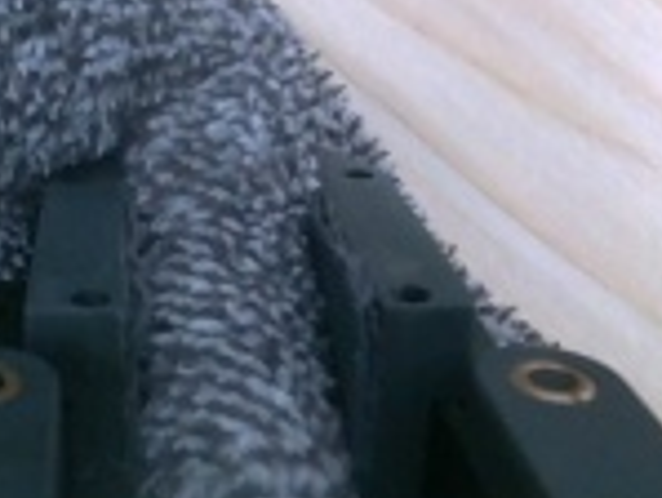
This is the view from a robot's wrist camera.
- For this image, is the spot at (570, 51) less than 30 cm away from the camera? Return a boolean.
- True
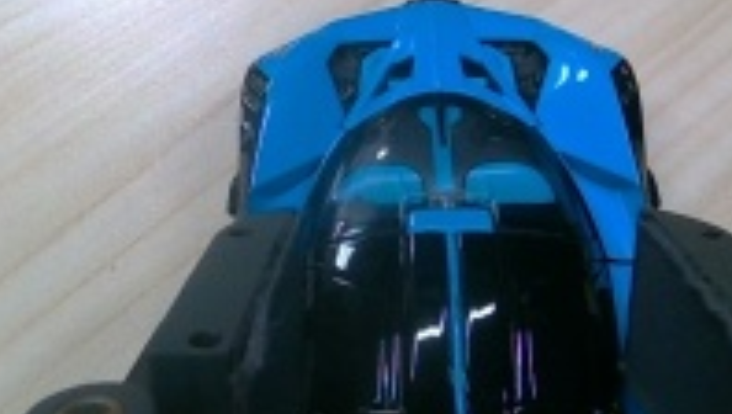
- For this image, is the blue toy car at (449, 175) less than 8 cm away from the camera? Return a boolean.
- False
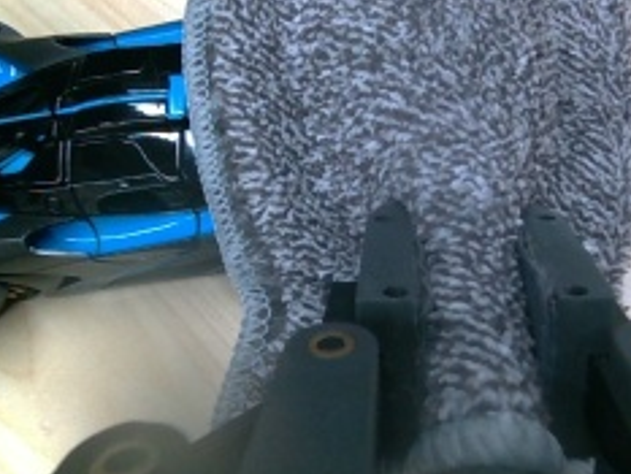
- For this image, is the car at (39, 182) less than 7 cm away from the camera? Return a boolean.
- False
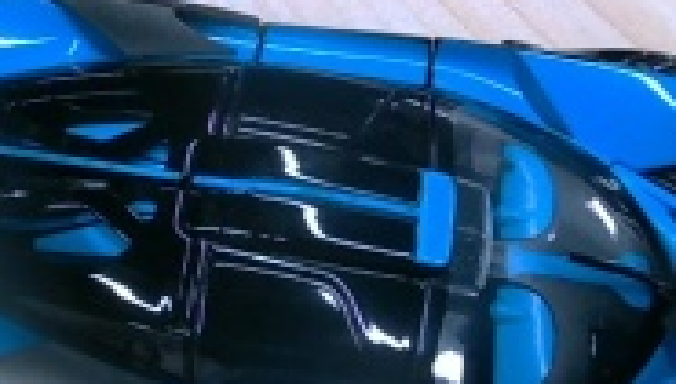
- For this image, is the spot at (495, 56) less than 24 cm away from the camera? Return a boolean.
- True
